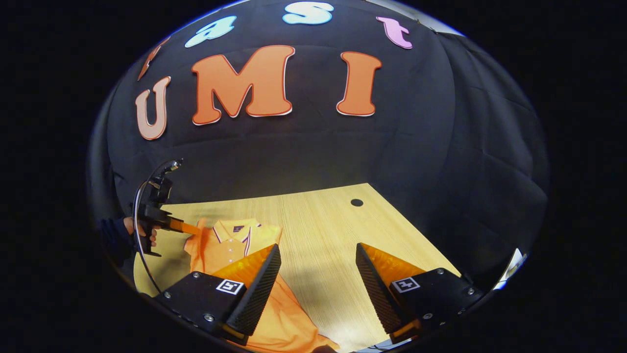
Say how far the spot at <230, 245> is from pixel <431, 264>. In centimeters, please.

61.3

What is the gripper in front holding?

The gripper in front isn't holding anything; its jaws are open.

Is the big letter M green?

No, the big letter M is orange.

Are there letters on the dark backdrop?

Yes, there are colourful letters on the dark backdrop.

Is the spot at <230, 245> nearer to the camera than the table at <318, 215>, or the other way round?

spot at <230, 245>

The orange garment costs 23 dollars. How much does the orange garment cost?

The orange garment costs 23 dollars.

